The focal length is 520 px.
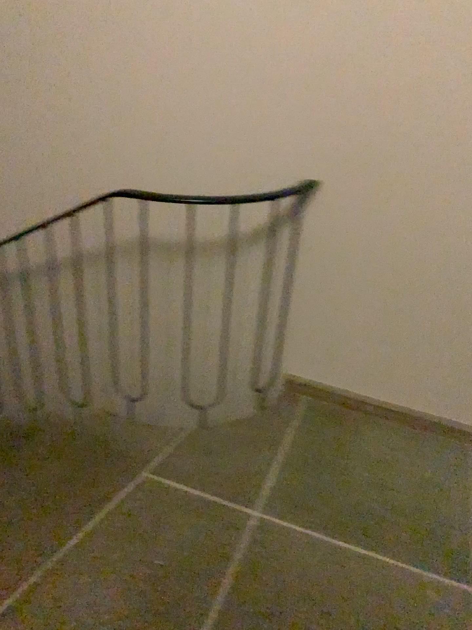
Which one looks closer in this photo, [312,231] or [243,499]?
[243,499]

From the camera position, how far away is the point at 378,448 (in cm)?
200

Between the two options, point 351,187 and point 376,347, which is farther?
point 376,347

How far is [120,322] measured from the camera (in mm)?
2479

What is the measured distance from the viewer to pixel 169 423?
264 centimetres

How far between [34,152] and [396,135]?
1482mm

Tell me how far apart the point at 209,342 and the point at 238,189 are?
2.35 feet

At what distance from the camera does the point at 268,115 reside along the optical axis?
1.83 m

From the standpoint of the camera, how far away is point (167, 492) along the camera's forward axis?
1740 millimetres

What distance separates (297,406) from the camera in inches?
86.7

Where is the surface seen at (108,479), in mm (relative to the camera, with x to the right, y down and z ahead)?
(-429, 580, 1773)

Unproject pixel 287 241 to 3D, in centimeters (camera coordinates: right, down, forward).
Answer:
(20, -26, 202)

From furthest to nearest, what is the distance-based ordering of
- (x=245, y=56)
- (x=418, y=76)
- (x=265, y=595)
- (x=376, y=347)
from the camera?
(x=376, y=347), (x=245, y=56), (x=418, y=76), (x=265, y=595)

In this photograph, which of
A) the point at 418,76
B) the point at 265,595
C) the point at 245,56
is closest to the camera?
the point at 265,595

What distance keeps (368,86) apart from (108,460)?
1.54m

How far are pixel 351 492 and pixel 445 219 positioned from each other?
98cm

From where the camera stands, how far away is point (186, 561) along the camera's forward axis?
1521mm

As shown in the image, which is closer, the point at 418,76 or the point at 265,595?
the point at 265,595

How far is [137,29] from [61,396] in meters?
1.80

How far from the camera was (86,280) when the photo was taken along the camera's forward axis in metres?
2.44

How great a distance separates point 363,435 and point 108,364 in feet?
4.23

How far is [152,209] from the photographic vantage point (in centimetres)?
216

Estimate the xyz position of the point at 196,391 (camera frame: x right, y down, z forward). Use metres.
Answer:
(-0.18, 0.40, 2.50)
